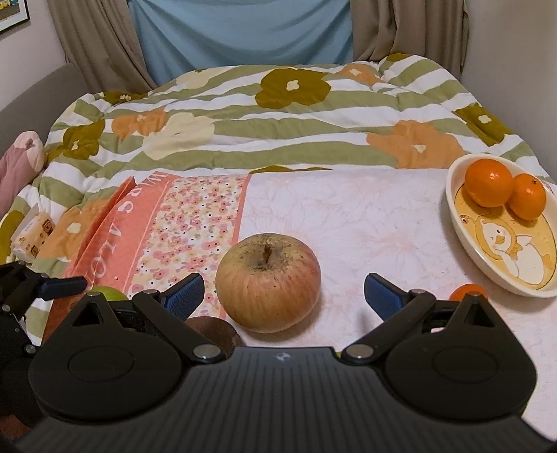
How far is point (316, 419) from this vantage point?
0.04 m

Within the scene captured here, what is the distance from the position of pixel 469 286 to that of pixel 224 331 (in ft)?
0.62

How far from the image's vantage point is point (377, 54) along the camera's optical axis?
3.234 feet

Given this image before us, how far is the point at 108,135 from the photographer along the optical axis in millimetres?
751

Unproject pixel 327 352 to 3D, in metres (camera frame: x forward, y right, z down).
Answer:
(0.057, 0.011, 0.033)

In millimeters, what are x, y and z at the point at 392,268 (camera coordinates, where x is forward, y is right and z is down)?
(211, 96, 45)

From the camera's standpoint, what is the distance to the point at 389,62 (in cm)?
94.3

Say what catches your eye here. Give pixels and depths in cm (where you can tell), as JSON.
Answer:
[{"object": "flowered quilt", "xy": [279, 114], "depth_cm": 74.1}, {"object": "white oval bowl", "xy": [463, 240], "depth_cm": 19.4}, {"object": "large apple", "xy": [268, 286], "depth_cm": 15.3}, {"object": "small orange", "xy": [466, 289]}, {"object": "tissue pack", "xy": [33, 233]}, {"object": "pink cloth", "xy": [365, 216], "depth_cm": 25.3}]

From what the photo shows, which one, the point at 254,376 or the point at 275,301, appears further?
the point at 275,301

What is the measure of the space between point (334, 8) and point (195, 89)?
0.83m

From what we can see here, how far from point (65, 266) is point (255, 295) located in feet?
1.97

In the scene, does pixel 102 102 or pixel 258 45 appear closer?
pixel 102 102

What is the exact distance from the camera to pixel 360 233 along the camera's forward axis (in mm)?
240

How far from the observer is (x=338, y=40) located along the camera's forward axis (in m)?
1.15

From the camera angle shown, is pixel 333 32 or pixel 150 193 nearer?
pixel 150 193

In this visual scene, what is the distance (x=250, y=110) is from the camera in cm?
78.2

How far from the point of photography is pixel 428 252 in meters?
0.22

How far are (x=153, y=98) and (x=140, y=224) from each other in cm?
102.3
